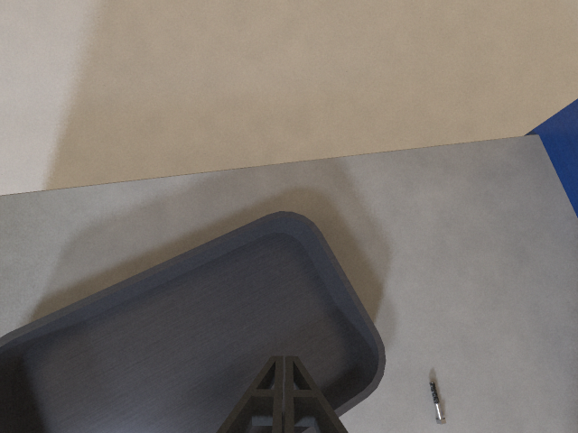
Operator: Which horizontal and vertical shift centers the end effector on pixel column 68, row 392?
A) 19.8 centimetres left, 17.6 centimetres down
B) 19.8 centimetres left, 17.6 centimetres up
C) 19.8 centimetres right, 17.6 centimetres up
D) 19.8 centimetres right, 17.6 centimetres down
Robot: A
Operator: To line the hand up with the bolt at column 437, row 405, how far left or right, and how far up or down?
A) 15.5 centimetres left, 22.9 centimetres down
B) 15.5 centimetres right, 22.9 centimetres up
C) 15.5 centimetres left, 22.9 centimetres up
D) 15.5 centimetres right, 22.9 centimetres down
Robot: D
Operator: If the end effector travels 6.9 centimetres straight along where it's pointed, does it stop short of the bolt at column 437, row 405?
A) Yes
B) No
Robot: A
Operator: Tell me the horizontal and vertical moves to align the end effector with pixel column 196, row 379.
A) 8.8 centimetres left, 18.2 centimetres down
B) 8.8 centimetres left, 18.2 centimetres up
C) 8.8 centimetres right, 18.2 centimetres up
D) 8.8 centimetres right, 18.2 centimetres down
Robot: A
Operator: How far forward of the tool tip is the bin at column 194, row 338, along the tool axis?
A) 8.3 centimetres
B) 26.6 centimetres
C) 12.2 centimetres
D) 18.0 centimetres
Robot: D
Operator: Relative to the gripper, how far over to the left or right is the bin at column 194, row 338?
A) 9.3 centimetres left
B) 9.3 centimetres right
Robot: A
